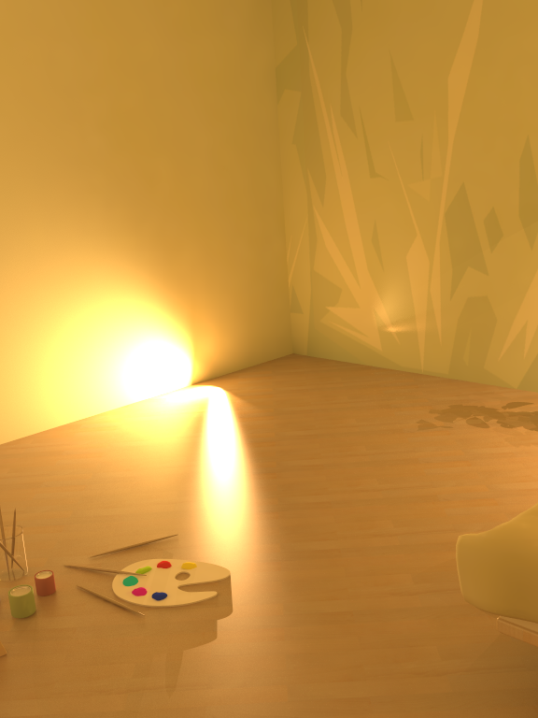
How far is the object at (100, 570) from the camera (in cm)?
271.9
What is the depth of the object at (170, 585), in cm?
262.0
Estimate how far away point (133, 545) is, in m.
2.877
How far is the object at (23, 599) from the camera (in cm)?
249.8
